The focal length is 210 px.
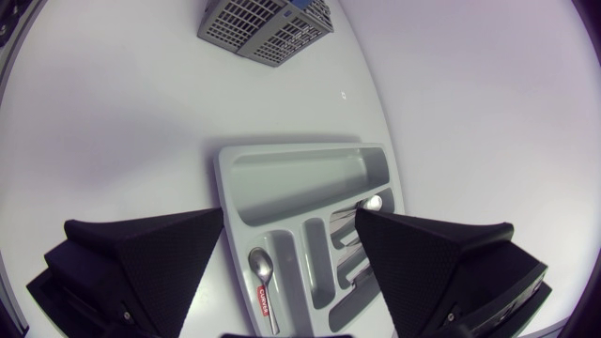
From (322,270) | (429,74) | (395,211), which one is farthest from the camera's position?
(429,74)

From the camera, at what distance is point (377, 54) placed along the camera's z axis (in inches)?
26.42

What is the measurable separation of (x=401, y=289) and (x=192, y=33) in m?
0.332

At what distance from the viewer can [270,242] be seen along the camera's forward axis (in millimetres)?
240

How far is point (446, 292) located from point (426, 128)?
672mm

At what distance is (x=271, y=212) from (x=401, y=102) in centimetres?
59.8

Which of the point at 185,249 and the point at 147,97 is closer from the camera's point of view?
the point at 185,249

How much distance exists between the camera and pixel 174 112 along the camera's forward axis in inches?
7.92

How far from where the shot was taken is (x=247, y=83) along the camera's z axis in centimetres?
28.3

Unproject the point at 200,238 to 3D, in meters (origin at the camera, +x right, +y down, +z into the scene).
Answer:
(-0.039, 0.034, 0.082)

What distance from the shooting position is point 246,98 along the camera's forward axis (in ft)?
0.907

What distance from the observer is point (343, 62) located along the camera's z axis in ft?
1.764

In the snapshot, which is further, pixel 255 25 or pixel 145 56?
pixel 255 25

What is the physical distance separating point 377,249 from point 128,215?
198 millimetres

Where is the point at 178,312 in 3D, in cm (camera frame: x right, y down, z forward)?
(-4.7, 6.4, 6.2)

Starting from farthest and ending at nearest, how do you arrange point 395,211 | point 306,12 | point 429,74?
point 429,74
point 395,211
point 306,12

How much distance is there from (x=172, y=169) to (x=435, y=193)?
0.694 meters

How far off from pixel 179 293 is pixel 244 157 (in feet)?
0.530

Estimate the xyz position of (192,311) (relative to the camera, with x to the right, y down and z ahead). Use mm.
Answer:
(-102, 156, 158)

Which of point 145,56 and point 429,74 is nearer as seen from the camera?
point 145,56

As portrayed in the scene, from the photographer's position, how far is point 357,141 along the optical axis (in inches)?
18.41

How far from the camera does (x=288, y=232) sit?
0.222m

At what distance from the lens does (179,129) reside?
20.3 cm
